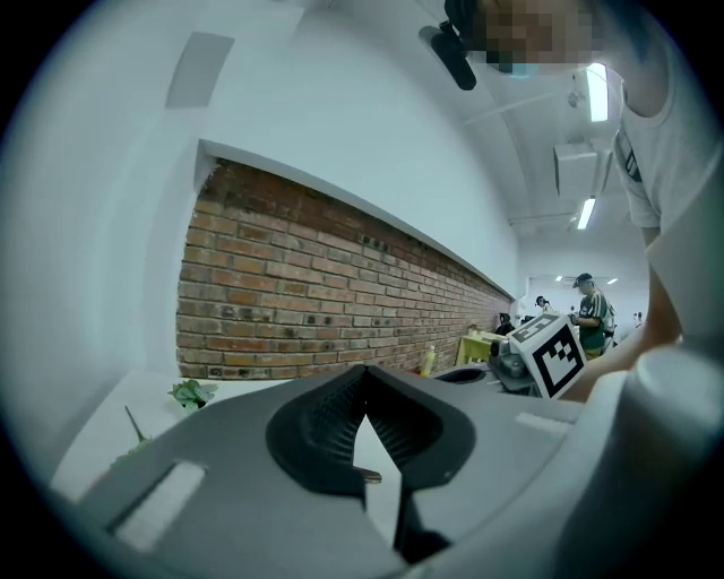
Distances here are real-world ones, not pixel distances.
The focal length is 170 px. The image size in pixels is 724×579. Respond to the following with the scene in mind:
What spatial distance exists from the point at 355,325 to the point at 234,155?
815 millimetres

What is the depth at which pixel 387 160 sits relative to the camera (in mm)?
684

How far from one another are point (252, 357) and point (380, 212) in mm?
779

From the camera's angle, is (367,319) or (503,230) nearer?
(367,319)

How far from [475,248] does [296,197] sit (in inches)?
57.13

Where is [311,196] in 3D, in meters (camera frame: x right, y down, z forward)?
(-0.211, -0.369, 0.635)

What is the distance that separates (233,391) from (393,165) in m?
1.02

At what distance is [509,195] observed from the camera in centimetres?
220.0

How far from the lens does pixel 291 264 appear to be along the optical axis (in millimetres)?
615

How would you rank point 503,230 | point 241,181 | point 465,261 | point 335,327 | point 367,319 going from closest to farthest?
point 241,181, point 335,327, point 367,319, point 465,261, point 503,230

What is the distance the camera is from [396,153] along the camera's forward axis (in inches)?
28.13

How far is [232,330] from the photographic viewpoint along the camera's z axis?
1.640ft

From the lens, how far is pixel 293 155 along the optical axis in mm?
449

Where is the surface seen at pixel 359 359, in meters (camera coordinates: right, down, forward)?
(-0.022, 0.368, 0.826)

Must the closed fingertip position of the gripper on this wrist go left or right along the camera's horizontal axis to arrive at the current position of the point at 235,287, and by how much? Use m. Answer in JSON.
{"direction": "left", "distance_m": 0.442}

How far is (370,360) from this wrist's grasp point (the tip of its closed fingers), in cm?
83.5

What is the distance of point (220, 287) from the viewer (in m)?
0.47

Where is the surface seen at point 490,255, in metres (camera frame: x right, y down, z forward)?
(1.419, -0.354, 1.647)

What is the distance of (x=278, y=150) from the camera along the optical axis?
0.42 m

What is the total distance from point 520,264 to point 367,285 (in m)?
4.62

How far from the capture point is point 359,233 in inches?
30.83

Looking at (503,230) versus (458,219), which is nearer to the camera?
(458,219)

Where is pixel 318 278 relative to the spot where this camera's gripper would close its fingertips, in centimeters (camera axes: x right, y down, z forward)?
(-19.2, -8.5, 57.4)

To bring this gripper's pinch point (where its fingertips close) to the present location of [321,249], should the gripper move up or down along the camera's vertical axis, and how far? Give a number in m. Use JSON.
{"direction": "up", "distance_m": 0.207}

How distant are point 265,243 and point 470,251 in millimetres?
1414

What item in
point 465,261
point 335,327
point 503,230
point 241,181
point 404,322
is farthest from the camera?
point 503,230

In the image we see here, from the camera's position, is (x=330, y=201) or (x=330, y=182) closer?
(x=330, y=182)
